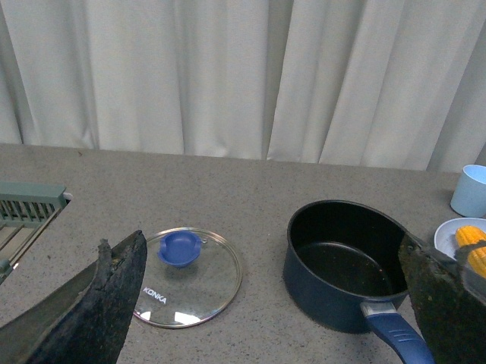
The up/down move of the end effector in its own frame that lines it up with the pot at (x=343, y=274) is 26.3 centimeters down.
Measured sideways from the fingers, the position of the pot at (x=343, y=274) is 13.7 centimeters to the right.
